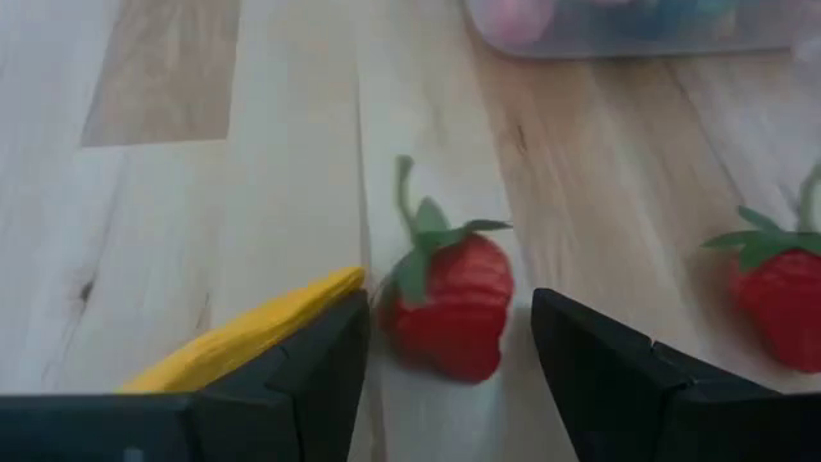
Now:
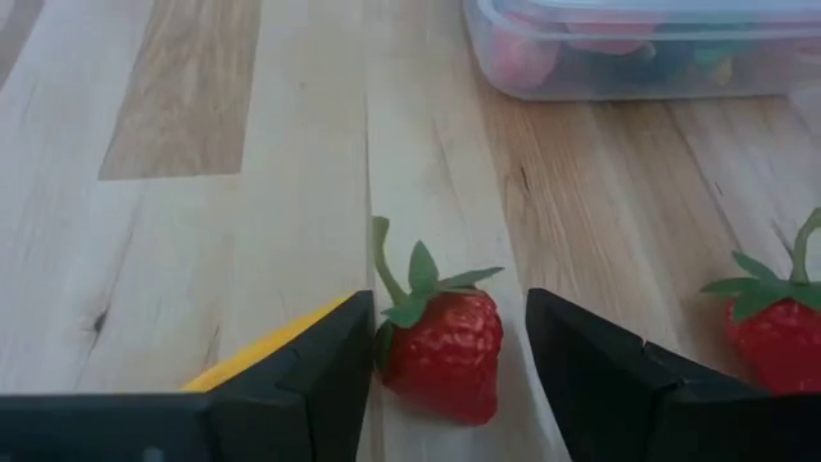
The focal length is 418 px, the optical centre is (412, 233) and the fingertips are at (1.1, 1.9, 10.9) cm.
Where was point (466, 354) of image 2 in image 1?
[473, 307]
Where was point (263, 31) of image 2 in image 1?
out of view
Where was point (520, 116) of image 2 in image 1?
[516, 74]
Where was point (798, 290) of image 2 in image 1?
[805, 239]
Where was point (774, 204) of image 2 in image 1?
[776, 158]
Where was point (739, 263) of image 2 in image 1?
[743, 216]
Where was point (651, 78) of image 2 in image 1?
[652, 32]
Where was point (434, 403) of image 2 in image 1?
[434, 357]
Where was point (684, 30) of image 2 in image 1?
out of view
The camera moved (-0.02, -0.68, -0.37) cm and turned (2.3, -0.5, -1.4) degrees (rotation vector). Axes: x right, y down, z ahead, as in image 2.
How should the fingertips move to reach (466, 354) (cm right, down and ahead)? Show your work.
Same point in image 1: (473, 307)
Lens distortion: small
Corrected for the turn = (473, 307) rotated by (-2.3, 0.5, 1.4) degrees = (475, 326)
Shift in y = 326 − 354 = -28 px
Pixels from centre = 326 − 233 = 93 px
Depth = (focal length × move down − pixels from centre × move ahead) ÷ shift = (418 × (-0.68) − 93 × (-0.37)) ÷ (-28) = (-284.24 − (-34.41)) ÷ (-28) = -249.83 ÷ (-28) = 8.9 cm
Right of the camera = (x − centre x) × depth ÷ focal length = (466 − 412) × 8.9 ÷ 418 = 1.1 cm
Down from the camera = (y − centre y) × depth ÷ focal length = (354 − 233) × 8.9 ÷ 418 = 2.6 cm
From the fingertips = (right, down, depth) − fingertips = (1.1, 2.6, 8.9) − (1.1, 1.9, 10.9) = (0.0, 0.7, -2.0) cm
Between the fingers? yes
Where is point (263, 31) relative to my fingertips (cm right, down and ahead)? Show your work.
Same point in image 1: out of view, so can't triangulate
Depth by eye ≈ 17.6 cm
Right of the camera = (x − centre x) × depth ÷ focal length = (263 − 412) × 17.6 ÷ 418 = -6.3 cm
Down from the camera = (y − centre y) × depth ÷ focal length = (31 − 233) × 17.6 ÷ 418 = -8.5 cm
From the fingertips = (right, down, depth) − fingertips = (-6.3, -8.5, 17.6) − (1.1, 1.9, 10.9) = (-7.4, -10.4, 6.7) cm
Between the fingers? no
